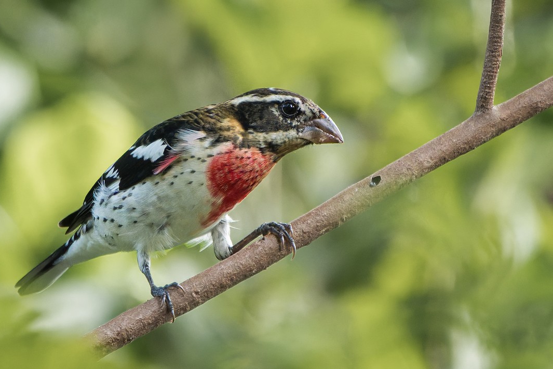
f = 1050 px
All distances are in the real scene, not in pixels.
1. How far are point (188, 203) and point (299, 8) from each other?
~7 inches
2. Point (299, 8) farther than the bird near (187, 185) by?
~5 inches
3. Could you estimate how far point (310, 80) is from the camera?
~26 inches
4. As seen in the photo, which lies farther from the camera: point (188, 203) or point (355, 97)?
Point (355, 97)
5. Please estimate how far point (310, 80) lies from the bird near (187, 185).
~7 inches
